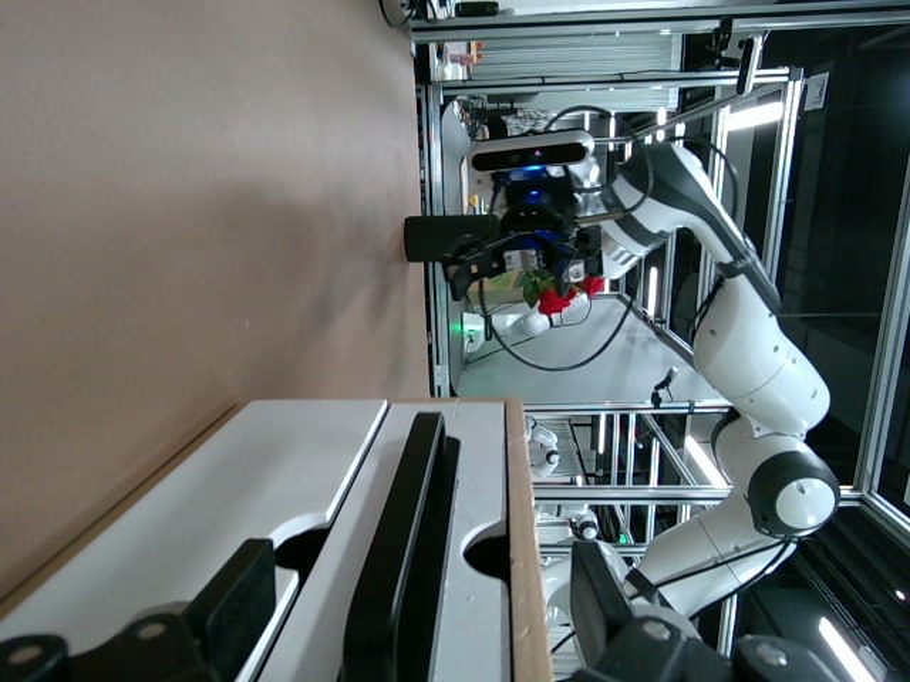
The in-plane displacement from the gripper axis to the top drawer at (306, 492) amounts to 67 millimeters to the left and 21 millimeters down.
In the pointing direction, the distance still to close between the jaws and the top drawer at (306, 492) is 113 millimeters.
